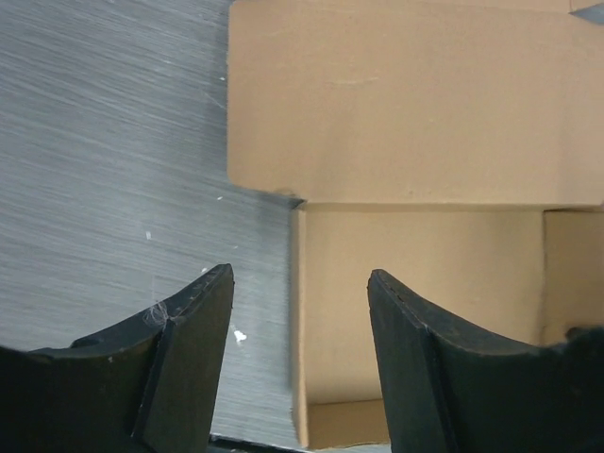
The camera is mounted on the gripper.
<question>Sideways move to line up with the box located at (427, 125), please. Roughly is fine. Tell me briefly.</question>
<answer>99 millimetres to the right, approximately.</answer>
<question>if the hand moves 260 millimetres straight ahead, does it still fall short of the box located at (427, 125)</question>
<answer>no</answer>
